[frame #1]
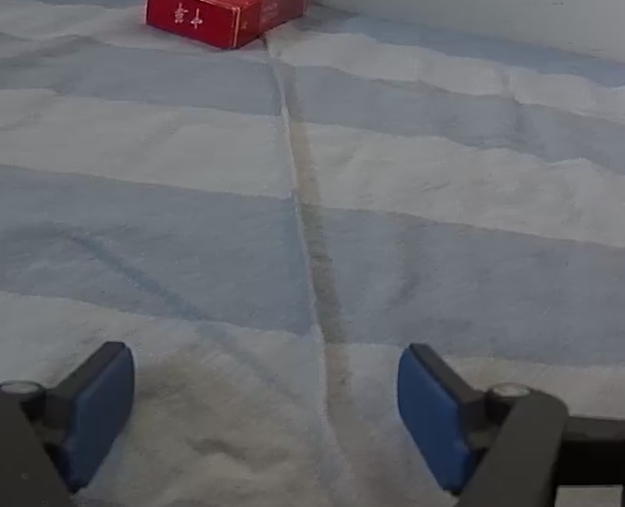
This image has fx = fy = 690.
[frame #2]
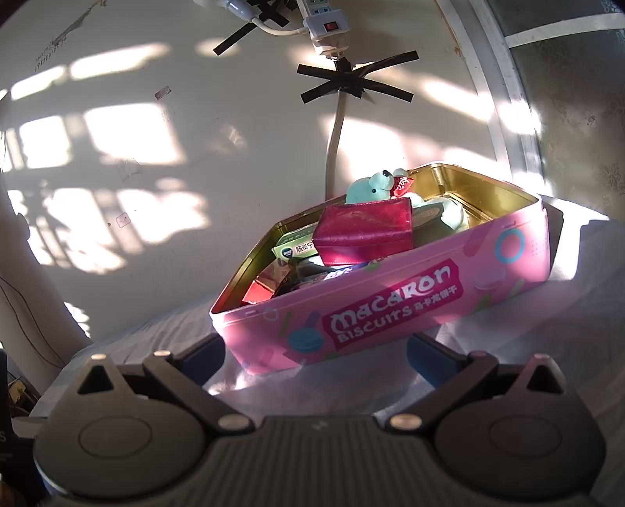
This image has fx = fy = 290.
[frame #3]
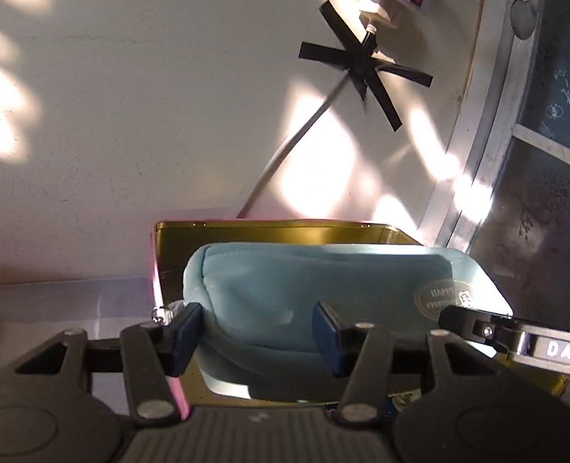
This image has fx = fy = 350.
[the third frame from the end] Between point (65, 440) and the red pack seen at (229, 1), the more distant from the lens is the red pack seen at (229, 1).
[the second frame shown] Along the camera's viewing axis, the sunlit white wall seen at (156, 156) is 44.7 cm out.
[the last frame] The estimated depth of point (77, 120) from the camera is 24.3 cm.
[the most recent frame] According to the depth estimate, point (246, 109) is 32.4 cm from the camera.
